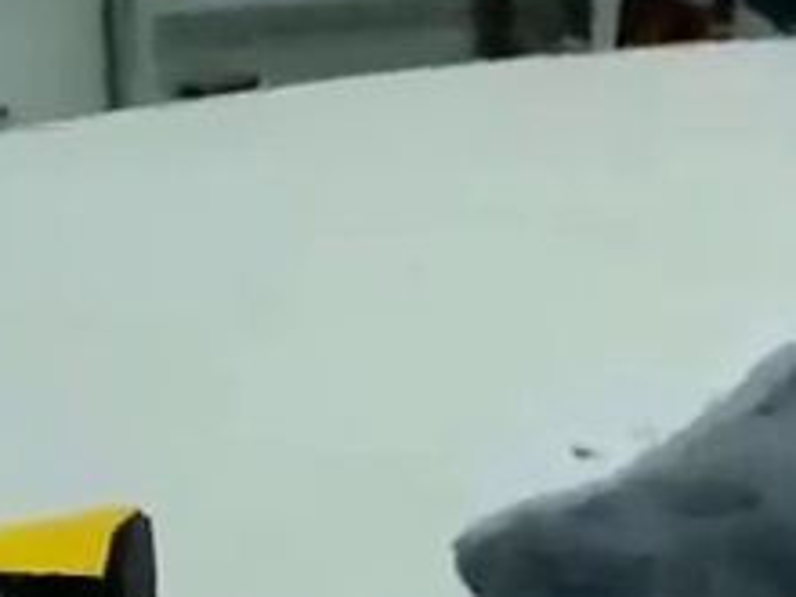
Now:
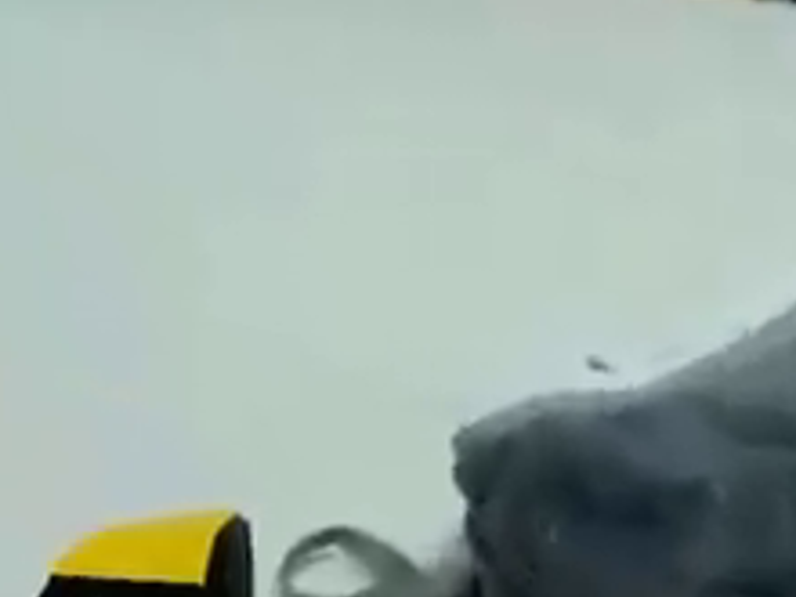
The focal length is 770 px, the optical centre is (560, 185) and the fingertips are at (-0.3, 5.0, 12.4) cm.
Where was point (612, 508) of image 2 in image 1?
[575, 587]
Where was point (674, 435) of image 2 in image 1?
[629, 519]
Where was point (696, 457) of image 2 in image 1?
[645, 536]
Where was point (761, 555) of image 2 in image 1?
out of view
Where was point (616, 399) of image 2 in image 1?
[584, 493]
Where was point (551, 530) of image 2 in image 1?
out of view
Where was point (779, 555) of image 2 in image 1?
out of view
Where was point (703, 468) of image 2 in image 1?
[650, 545]
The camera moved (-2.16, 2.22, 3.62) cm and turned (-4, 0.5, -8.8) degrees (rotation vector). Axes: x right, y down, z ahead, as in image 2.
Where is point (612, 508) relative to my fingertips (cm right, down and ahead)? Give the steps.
In image 1: (575, 587)
Lens distortion: too large to triangulate
Depth by eye: about 14.2 cm
Right of the camera: about 1.0 cm
Down from the camera: about 6.4 cm
Offset = (right, down, depth) - fingertips = (1.0, 6.4, 14.2) - (-0.3, 5.0, 12.4) = (1.3, 1.4, 1.8) cm
Between the fingers? no
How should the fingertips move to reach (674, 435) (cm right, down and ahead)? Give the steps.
In image 1: (629, 519)
Lens distortion: significant, but it mostly cancels in the depth
With the camera's turn undone = (629, 519) rotated by (4, -0.5, 8.8) degrees = (574, 463)
Disparity in x = 574 - 674 = -100 px
Pixels from centre = 574 - 560 = 14 px
Depth = (focal length * move right - pixels from centre * move ahead) / disparity = (770 * (-2.16) - 14 * 3.62) / (-100) = (-1663.2 - 50.68) / (-100) = -1713.88 / (-100) = 17.1 cm
Right of the camera: about 2.7 cm
Down from the camera: about 5.8 cm
Offset = (right, down, depth) - fingertips = (2.7, 5.8, 17.1) - (-0.3, 5.0, 12.4) = (3.0, 0.8, 4.7) cm
Between the fingers? no
